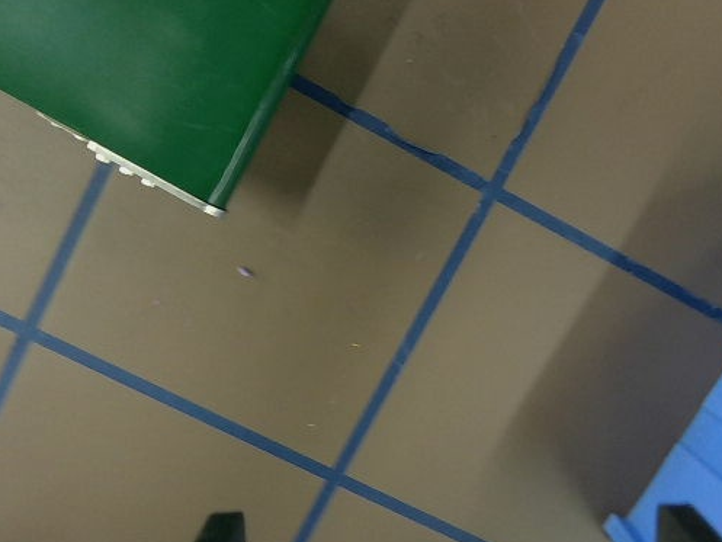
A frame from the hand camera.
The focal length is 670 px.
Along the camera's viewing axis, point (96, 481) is 50.0 centimetres out.
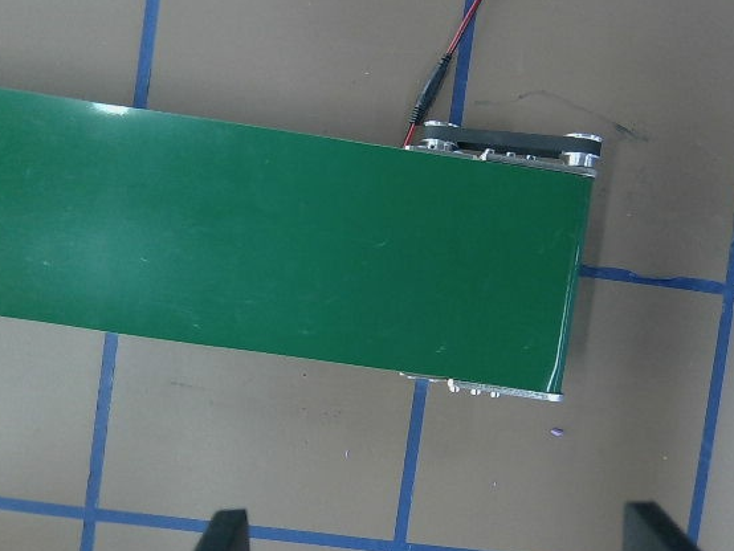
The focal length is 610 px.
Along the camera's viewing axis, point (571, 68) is 48.0 centimetres out.
